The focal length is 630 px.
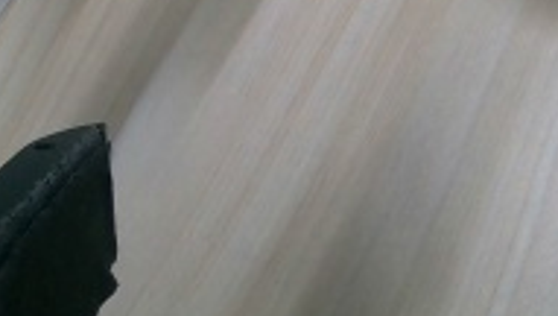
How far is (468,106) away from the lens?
0.168m

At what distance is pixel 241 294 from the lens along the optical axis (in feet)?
0.524

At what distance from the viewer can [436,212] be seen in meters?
0.163

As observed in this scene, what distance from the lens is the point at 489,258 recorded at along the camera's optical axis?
161mm

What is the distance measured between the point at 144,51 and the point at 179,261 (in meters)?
0.057

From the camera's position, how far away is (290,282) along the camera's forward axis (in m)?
0.160

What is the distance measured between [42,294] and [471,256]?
4.52 inches

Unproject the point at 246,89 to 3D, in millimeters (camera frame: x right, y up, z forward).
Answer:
(-8, 19, 169)

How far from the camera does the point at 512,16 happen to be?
0.173 meters

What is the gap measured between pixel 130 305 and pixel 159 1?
8.1 centimetres

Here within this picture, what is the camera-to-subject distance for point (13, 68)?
170mm

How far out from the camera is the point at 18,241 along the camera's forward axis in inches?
2.78

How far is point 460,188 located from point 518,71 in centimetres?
3.7

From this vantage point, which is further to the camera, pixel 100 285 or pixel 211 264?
pixel 211 264

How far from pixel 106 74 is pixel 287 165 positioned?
54 millimetres

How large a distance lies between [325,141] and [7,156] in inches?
3.26

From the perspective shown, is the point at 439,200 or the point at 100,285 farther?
the point at 439,200

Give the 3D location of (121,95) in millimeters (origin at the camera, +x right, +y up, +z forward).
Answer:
(-42, 17, 169)

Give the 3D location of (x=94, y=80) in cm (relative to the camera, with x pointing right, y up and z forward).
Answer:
(-4.9, 2.1, 17.0)

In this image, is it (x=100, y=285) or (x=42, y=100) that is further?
(x=42, y=100)

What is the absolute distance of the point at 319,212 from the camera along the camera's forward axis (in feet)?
0.535
